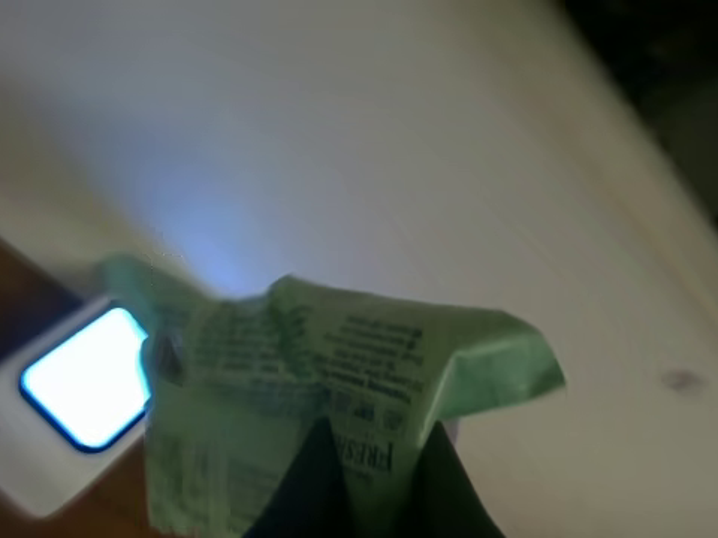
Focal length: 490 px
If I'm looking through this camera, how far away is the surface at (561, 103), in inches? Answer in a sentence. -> The depth of the surface at (561, 103) is 10.8 in.
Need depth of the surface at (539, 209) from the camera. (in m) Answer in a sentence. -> The range from the camera to the surface at (539, 209) is 0.297 m.
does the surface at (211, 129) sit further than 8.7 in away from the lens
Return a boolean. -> true
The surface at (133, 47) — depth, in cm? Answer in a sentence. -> Measured from the camera, the surface at (133, 47) is 29.2 cm away.
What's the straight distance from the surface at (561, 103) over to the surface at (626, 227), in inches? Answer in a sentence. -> Measured point to point, the surface at (561, 103) and the surface at (626, 227) are 3.4 in apart.
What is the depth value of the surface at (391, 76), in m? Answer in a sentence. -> Relative to the camera, the surface at (391, 76) sits at a depth of 0.276 m.
